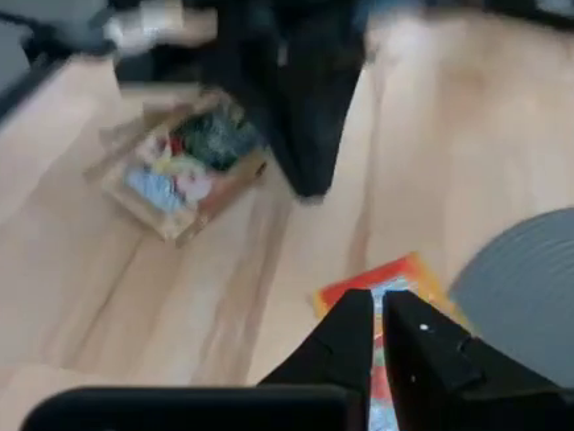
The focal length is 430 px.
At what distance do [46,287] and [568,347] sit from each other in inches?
10.37

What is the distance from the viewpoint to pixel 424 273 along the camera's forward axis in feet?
0.74

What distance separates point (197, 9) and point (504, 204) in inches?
8.57

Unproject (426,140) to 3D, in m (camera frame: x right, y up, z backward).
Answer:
(0.105, 0.056, -0.309)

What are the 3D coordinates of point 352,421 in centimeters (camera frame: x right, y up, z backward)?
(0.6, -1.7, -3.5)

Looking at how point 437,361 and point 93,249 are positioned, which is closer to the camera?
point 437,361

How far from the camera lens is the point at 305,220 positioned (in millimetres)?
252

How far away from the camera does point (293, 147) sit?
0.696 ft

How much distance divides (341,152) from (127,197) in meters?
0.14

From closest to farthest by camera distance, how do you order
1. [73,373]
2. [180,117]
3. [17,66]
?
[73,373] < [180,117] < [17,66]

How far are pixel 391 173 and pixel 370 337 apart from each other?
0.729 feet

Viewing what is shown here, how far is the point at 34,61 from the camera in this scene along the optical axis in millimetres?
327

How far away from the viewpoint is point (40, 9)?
0.37 metres

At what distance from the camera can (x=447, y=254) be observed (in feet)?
0.79

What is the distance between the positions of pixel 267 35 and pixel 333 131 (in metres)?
0.05

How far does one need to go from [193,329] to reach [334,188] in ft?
0.40

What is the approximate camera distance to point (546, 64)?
1.329ft

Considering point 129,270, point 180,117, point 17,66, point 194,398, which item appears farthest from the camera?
point 17,66

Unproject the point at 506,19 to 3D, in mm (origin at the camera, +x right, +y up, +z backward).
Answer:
(250, 224, -462)

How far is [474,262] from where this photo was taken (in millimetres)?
239

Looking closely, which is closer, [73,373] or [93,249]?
[73,373]

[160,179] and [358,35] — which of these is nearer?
[358,35]

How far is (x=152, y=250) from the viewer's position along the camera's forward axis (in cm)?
23.1
